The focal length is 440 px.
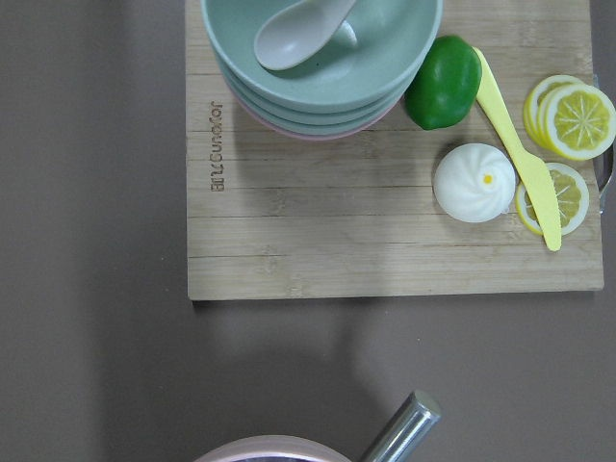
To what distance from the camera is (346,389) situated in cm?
36.2

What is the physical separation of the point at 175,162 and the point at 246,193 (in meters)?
0.068

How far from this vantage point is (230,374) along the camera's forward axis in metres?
0.359

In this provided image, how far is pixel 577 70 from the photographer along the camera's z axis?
36.2cm

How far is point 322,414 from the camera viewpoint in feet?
1.182

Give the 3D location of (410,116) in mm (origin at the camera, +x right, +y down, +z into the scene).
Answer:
(77, -86, 338)

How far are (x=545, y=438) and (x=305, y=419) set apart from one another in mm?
198

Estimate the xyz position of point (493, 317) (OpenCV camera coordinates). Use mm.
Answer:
(152, 72, 368)

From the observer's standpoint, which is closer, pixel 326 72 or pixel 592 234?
pixel 326 72

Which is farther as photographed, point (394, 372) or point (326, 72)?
point (394, 372)

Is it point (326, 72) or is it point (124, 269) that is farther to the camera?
point (124, 269)

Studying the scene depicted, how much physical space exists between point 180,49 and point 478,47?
0.244m

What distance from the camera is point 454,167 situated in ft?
1.079

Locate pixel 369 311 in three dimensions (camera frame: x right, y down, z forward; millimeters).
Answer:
(49, 67, 364)

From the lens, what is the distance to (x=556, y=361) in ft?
1.209

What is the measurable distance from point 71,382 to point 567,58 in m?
0.479

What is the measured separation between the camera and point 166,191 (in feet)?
1.188

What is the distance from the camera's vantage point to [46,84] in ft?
1.187

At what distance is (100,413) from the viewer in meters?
0.354

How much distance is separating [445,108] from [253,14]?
0.145m

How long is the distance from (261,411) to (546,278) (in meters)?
0.252
